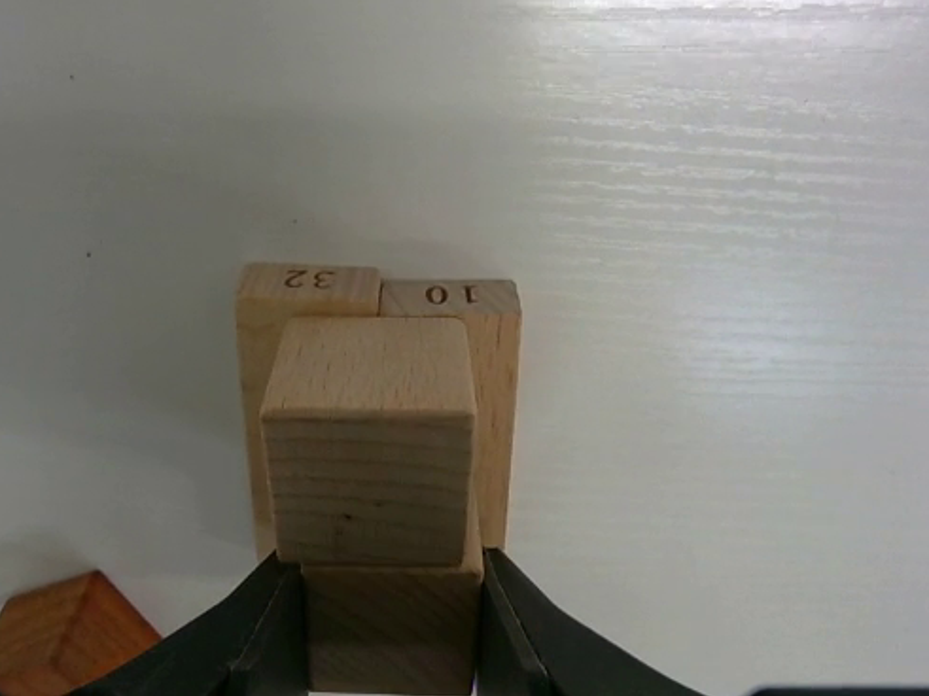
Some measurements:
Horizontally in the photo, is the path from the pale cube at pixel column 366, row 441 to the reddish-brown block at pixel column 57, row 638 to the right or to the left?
left
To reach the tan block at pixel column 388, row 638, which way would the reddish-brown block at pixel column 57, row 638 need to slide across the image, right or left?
right
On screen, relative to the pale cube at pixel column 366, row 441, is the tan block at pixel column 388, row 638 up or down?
down
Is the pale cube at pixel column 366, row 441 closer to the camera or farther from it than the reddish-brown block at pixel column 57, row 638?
closer
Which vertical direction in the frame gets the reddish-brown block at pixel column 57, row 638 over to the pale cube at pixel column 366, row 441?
up
